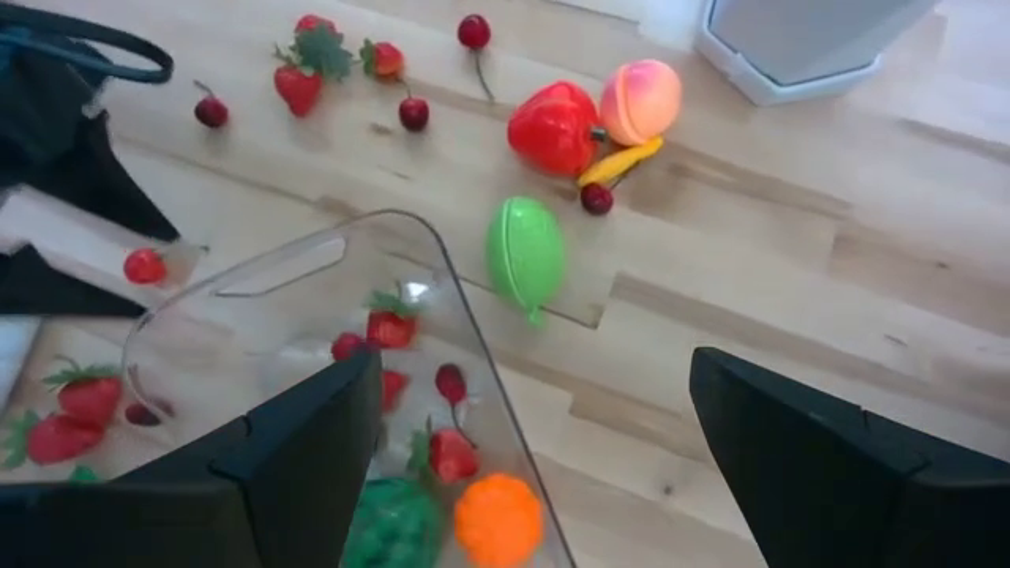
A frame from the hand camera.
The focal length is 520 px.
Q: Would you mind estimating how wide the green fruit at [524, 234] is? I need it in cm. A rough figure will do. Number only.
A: 5
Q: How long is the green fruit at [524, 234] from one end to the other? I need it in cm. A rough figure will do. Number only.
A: 7
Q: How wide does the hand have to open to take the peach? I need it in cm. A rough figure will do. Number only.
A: 5
